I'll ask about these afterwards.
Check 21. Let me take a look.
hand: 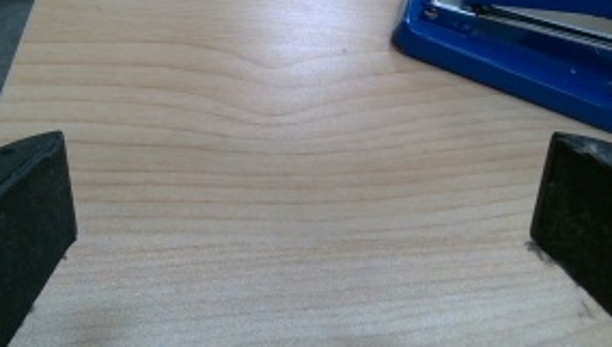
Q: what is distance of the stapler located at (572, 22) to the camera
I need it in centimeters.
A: approximately 19.3 cm
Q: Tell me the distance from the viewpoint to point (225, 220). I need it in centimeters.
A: approximately 13.1 cm
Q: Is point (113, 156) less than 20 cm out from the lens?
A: yes
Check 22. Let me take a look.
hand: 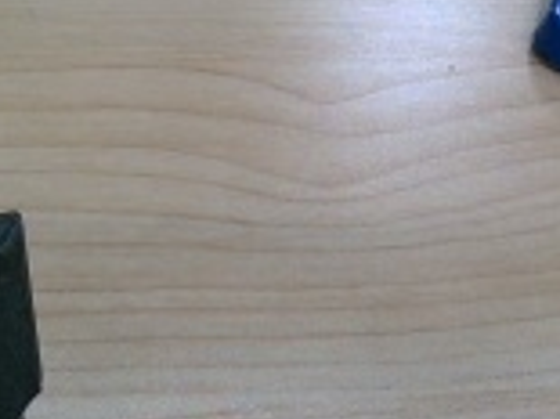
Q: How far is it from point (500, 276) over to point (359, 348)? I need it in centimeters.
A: approximately 3.2 cm
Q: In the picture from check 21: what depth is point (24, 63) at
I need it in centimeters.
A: approximately 14.9 cm
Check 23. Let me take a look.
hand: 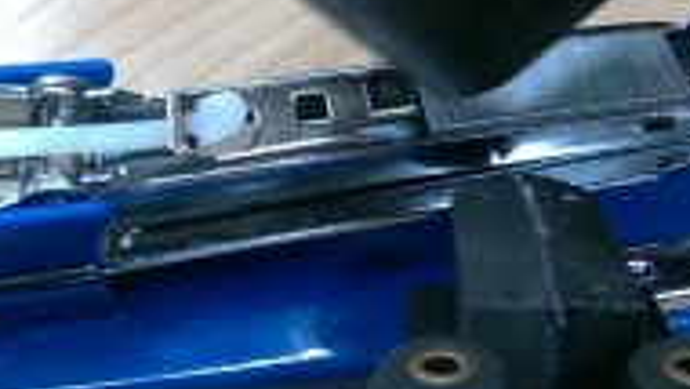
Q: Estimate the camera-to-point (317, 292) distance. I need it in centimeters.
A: approximately 11.1 cm
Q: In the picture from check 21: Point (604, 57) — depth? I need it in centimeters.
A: approximately 20.3 cm
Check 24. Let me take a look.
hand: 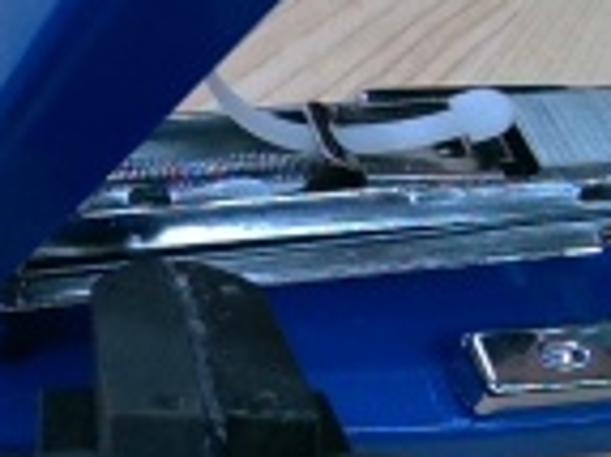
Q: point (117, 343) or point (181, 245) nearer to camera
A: point (117, 343)
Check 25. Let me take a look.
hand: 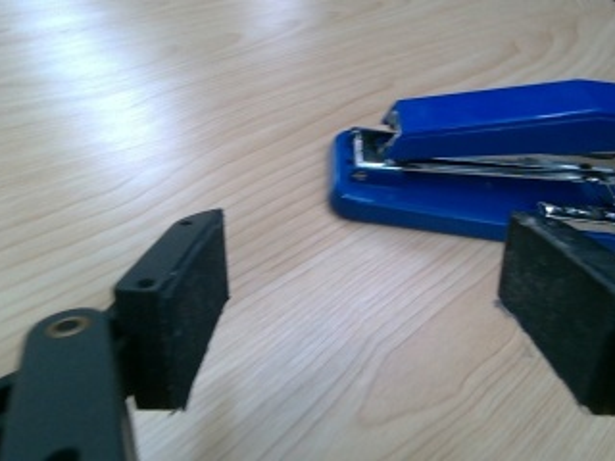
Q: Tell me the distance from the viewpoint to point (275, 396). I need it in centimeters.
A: approximately 12.3 cm
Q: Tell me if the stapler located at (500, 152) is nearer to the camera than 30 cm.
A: yes
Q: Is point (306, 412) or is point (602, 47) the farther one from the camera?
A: point (602, 47)
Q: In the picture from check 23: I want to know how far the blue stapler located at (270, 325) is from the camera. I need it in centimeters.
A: approximately 10.9 cm
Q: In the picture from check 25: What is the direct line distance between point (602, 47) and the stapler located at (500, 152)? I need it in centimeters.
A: approximately 26.1 cm
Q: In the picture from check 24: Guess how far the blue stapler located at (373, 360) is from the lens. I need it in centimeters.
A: approximately 12.5 cm
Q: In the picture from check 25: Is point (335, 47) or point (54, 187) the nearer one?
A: point (54, 187)
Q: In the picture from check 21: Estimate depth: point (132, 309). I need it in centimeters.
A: approximately 11.1 cm
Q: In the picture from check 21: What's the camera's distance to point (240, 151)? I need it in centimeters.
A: approximately 14.6 cm
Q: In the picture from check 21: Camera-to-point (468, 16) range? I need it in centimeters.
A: approximately 18.9 cm
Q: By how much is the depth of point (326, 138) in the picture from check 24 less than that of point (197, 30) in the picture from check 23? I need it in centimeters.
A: 4.0 cm
